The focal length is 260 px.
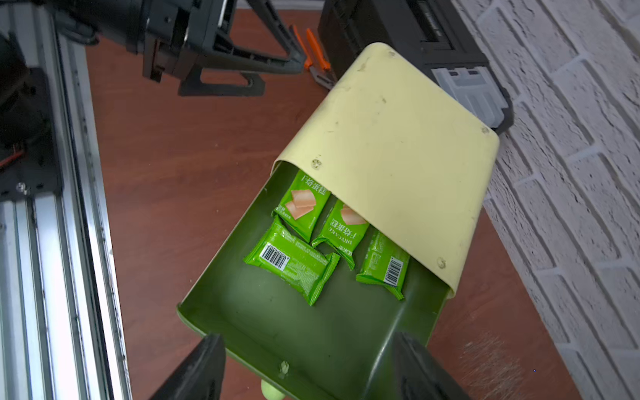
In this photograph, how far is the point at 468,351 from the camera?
1.517 ft

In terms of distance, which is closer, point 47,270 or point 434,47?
point 47,270

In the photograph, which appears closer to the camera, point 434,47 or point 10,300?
point 10,300

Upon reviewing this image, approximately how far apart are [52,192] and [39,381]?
21.2cm

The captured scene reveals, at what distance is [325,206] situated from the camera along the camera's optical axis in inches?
10.72

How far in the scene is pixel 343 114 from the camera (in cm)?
24.1

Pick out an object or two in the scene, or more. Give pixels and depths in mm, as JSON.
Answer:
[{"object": "drawer", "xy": [313, 350], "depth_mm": 247}]

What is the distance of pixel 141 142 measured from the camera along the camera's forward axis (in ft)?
1.290

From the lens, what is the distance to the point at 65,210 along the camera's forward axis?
0.334 meters

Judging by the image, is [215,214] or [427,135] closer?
[427,135]

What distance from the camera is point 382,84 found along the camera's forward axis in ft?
0.878

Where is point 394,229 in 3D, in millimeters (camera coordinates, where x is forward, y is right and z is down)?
(222, 63, 24)

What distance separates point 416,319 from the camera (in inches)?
10.07

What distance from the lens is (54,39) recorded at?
1.306 ft

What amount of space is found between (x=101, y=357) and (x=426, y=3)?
2.309 feet

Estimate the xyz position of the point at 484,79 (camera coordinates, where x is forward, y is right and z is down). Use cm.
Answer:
(44.8, 27.8, -19.0)

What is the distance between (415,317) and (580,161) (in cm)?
42.4

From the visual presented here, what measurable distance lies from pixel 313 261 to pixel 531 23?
1.821 feet
